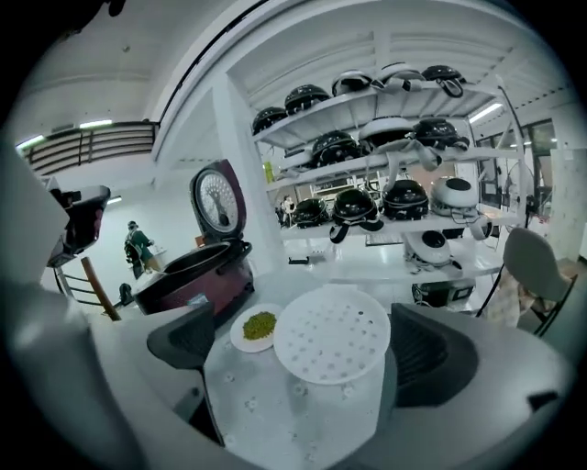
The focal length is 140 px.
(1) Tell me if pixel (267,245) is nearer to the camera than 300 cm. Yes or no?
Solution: yes
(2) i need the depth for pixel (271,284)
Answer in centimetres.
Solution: 51.7 cm
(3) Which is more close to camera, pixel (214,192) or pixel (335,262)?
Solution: pixel (214,192)
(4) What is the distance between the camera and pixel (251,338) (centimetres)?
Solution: 28.8 cm
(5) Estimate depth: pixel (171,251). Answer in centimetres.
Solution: 311.2 cm
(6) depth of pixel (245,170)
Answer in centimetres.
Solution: 97.5 cm
